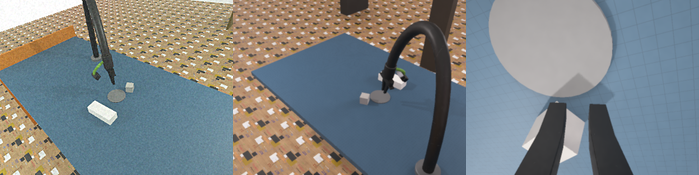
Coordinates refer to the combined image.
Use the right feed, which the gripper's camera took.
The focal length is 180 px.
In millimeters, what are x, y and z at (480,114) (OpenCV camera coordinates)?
(-127, 33, 227)

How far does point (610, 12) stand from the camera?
126 millimetres

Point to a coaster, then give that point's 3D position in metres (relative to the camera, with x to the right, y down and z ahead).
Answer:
(550,36), at (-0.024, -0.040, 0.141)

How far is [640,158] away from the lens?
0.221 meters

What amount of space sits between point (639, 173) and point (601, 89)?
0.466 feet

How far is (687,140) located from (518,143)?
0.206 m

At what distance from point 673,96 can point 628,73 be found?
45 millimetres

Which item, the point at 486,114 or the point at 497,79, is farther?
the point at 486,114

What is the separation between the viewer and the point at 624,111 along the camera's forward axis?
18.0 centimetres

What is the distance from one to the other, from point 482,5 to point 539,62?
6.1 cm

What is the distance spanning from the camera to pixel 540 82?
0.172 metres

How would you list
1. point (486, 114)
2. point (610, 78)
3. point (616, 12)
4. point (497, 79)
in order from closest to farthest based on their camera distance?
point (616, 12) < point (610, 78) < point (497, 79) < point (486, 114)

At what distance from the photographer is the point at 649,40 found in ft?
0.437

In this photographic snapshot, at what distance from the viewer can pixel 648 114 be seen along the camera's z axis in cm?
17.6

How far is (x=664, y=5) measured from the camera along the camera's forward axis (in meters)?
0.118

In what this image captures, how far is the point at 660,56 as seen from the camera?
13.9cm

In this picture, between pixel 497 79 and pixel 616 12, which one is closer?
pixel 616 12

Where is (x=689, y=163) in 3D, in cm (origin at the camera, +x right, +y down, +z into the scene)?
(11.9, 8.5, 20.9)
